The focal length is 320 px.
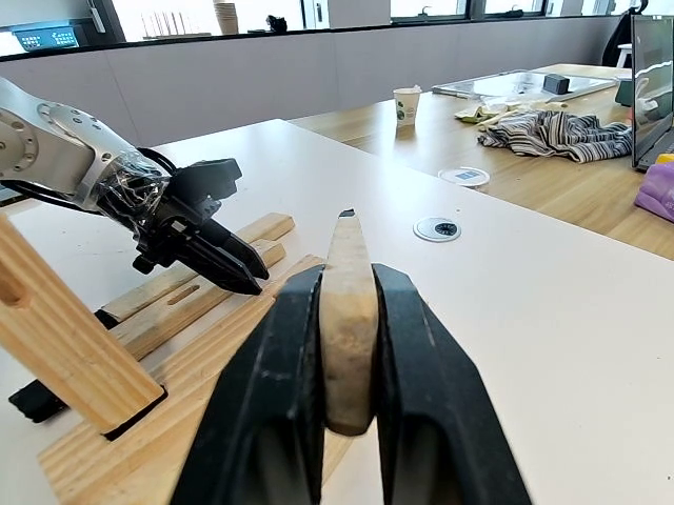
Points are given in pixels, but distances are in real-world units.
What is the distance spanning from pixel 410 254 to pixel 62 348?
0.310 meters

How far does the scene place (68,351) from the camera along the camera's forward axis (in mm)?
183

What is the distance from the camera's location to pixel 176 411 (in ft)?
0.741

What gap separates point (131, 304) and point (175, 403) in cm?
12.9

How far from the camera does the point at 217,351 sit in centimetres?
26.6

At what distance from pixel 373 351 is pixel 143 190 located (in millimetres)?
262

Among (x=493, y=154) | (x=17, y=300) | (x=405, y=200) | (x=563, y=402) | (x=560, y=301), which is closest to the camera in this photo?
(x=17, y=300)

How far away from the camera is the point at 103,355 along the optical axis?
0.198 metres

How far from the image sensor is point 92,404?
19.8 centimetres

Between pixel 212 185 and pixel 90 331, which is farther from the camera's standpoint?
pixel 212 185

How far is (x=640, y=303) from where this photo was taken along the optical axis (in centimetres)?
28.7

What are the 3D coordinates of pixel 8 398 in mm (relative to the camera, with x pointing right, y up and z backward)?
(-247, -101, -231)

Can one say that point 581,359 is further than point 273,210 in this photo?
No

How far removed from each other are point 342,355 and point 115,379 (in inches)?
8.36

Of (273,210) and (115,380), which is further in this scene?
(273,210)

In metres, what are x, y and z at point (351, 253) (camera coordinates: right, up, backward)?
(0.002, 0.002, -0.094)

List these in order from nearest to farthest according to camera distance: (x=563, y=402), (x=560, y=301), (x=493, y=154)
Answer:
(x=563, y=402), (x=560, y=301), (x=493, y=154)

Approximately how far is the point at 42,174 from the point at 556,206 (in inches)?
22.95

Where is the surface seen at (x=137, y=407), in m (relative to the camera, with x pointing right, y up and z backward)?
(-0.143, -0.101, -0.220)

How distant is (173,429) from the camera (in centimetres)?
21.5

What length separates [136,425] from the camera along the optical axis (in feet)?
0.719

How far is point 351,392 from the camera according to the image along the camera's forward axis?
6.6 centimetres

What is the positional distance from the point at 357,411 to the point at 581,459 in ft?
0.660
